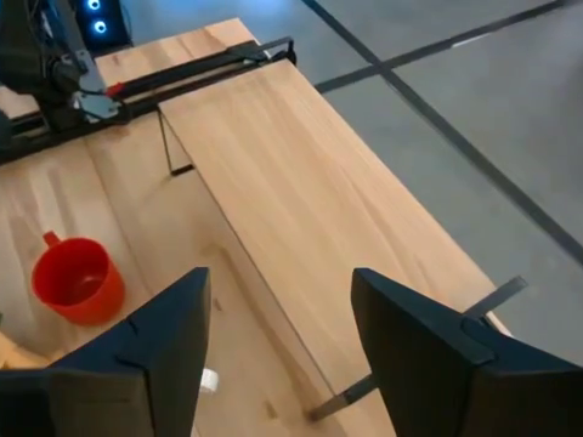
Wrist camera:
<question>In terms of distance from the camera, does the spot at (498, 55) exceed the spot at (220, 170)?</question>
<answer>yes</answer>
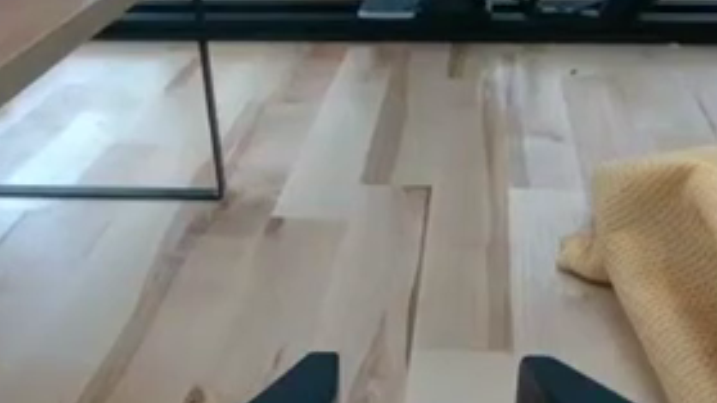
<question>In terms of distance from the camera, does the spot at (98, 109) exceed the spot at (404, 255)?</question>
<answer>yes</answer>
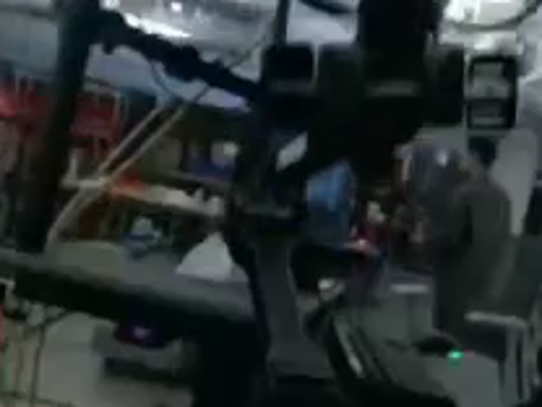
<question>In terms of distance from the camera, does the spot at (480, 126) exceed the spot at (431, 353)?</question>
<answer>no</answer>
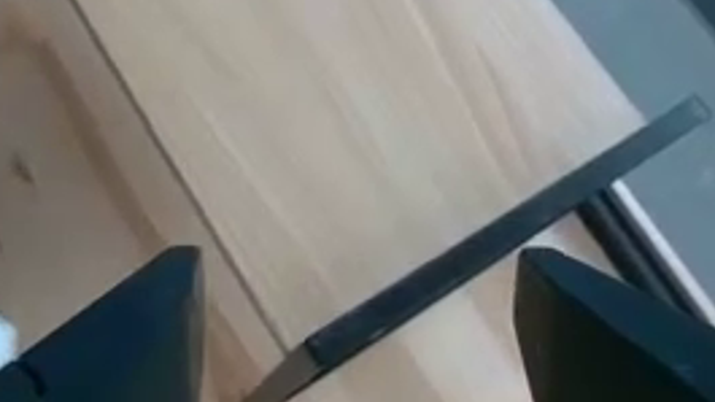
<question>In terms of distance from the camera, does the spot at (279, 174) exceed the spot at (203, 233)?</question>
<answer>no</answer>
